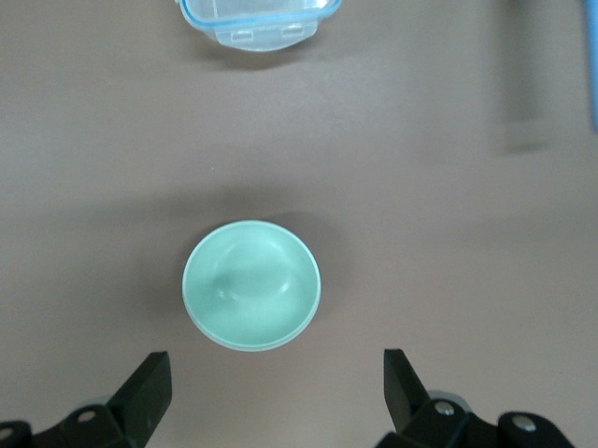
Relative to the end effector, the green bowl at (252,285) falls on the left.
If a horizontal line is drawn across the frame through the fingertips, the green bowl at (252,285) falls above it.
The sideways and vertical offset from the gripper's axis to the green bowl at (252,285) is 4.0 centimeters left and 3.2 centimeters down.
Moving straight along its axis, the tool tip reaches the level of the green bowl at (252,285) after 22.8 centimeters.
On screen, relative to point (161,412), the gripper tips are higher.
